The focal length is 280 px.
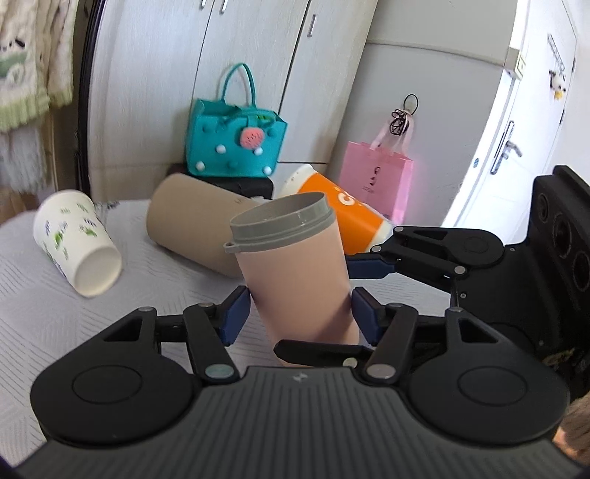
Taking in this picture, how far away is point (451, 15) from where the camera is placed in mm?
666

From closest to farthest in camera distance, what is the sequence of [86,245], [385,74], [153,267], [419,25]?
[86,245], [153,267], [419,25], [385,74]

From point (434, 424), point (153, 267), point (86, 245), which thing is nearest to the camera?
point (434, 424)

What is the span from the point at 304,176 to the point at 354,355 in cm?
24.5

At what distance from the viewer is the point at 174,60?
2.221ft

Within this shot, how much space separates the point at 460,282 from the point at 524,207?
157.0 cm

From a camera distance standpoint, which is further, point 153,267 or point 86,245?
point 153,267

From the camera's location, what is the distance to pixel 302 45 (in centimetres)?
87.9

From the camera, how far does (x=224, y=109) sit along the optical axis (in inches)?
31.85

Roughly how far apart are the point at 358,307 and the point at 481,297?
0.071 m

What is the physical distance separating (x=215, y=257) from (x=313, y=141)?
105.2 cm

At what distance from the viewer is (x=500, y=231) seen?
113.8 cm

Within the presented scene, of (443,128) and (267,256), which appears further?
(443,128)

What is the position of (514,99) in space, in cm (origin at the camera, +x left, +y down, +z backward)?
(-74.4, -44.5, -65.2)

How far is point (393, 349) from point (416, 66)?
111.3 centimetres

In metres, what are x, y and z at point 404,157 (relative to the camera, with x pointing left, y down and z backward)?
(-0.372, -0.250, -0.898)

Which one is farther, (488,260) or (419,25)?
(419,25)

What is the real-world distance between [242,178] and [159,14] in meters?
0.621

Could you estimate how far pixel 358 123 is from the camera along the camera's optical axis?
1.149 m

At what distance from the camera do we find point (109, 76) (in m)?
0.582

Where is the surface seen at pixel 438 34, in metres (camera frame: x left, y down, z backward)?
(-0.523, -0.729, -0.742)

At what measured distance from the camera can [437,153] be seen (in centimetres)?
83.6

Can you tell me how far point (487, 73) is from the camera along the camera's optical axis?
24.39 inches
